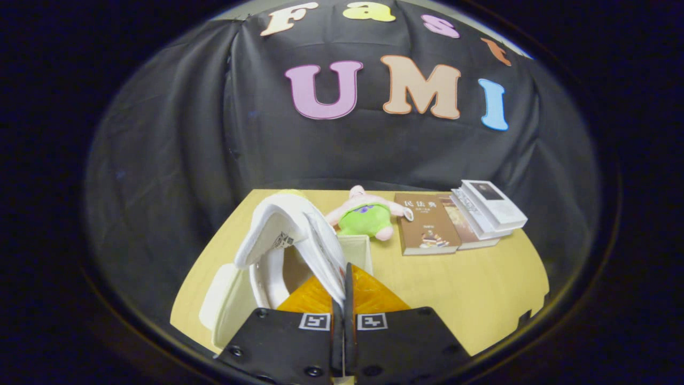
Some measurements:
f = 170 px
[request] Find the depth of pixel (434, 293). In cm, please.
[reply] 30.7 centimeters
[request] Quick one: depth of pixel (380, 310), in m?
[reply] 0.077 meters
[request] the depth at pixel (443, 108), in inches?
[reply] 23.0 inches
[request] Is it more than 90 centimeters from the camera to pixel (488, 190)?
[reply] No
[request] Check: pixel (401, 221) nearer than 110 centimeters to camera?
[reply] Yes
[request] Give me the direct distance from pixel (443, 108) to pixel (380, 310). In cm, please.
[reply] 83.8 centimeters
